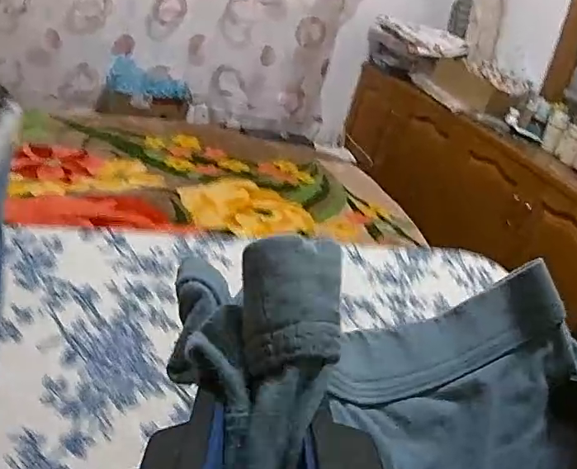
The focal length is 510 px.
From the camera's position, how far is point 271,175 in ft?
4.347

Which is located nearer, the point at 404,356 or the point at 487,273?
the point at 404,356

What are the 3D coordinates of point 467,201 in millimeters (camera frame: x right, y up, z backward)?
(632, 120, -1731)

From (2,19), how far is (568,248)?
213.0 centimetres

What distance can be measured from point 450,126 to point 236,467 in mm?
1883

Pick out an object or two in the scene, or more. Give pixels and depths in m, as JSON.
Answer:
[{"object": "bright floral blanket", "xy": [192, 190], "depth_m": 1.078}, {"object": "teal-blue pants", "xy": [448, 421], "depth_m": 0.161}, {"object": "wooden cabinet", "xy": [522, 198], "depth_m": 1.516}]

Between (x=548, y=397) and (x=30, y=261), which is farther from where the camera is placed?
(x=30, y=261)

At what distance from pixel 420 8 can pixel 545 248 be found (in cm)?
138.2

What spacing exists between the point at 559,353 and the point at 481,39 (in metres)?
2.177

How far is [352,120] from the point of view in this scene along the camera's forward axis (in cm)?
236.4

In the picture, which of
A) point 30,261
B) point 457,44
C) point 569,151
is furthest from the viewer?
point 457,44

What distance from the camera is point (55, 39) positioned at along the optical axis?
175.3 centimetres

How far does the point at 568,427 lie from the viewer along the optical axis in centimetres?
17.8

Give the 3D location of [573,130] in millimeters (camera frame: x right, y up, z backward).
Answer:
(1045, 395, -1644)

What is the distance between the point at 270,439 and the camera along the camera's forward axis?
0.098 meters

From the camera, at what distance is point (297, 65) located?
216.2 centimetres

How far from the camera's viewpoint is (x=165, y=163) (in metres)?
1.196

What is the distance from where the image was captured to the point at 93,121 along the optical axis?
1.315 m
